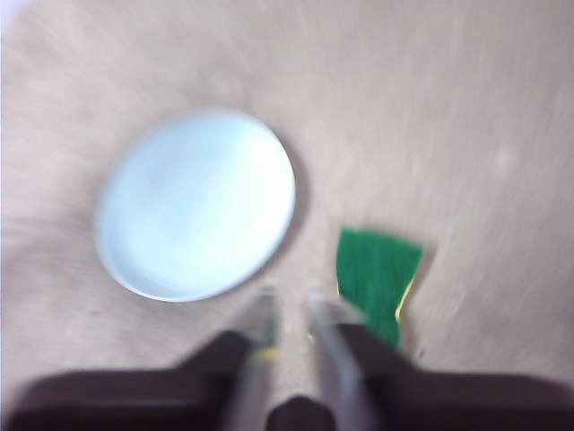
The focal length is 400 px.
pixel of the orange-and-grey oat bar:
no orange-and-grey oat bar in view
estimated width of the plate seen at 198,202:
20.1cm
